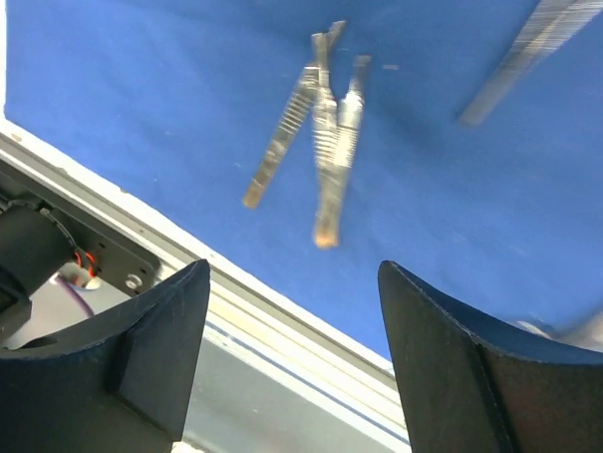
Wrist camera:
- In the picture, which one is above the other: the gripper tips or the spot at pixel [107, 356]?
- The gripper tips appear above the spot at pixel [107, 356] in the picture.
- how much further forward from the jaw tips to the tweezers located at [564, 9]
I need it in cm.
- Still 5.8 cm.
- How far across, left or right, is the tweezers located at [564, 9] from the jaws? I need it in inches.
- 3.7 in to the right.
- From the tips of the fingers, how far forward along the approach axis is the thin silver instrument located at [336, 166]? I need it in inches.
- Around 2.8 in to go.
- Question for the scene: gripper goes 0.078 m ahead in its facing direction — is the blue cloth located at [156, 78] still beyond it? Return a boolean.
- True
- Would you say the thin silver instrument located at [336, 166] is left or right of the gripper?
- Right for the thin silver instrument located at [336, 166].
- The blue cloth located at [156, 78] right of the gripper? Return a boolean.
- False
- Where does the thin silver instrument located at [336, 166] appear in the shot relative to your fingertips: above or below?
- In the shot, the thin silver instrument located at [336, 166] is above the fingertips.
